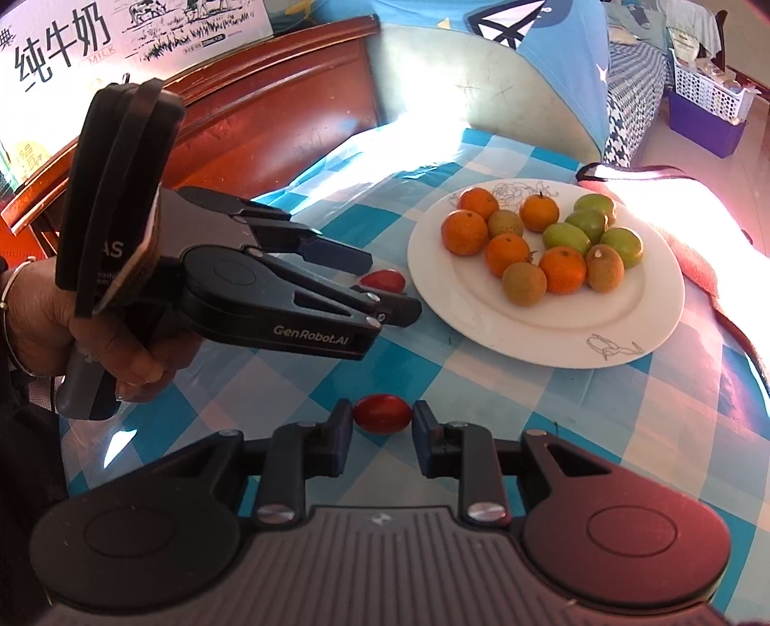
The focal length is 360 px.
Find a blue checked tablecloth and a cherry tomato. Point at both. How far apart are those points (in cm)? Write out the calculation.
Blue checked tablecloth: pixel (553, 399), depth ~ 16.9 cm
Cherry tomato: pixel (383, 414), depth ~ 12.9 cm
Gap in the image plane ~ 9.0 cm
Depth gap = 16.9 - 12.9 = 4.0 cm
Distance = sqrt(gap in the image plane**2 + depth gap**2) = sqrt(9.0**2 + 4.0**2) = 9.8 cm
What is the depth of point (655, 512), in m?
0.046
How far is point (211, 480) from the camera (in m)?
0.062
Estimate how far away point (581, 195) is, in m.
0.262
